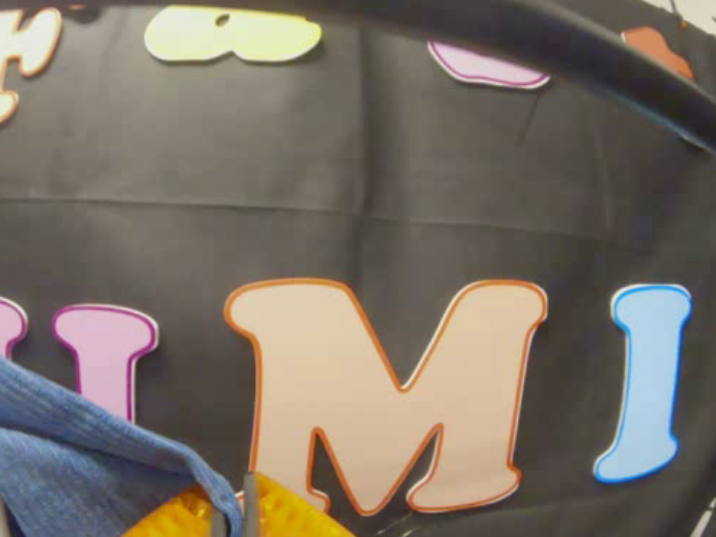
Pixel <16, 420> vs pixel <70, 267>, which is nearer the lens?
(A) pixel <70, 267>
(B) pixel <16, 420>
B
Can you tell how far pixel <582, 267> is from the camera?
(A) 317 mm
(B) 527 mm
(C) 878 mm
B
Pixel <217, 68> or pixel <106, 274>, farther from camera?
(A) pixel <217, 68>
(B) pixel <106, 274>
A
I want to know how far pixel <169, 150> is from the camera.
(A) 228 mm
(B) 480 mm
B
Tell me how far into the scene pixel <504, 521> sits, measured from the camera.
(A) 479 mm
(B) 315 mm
A
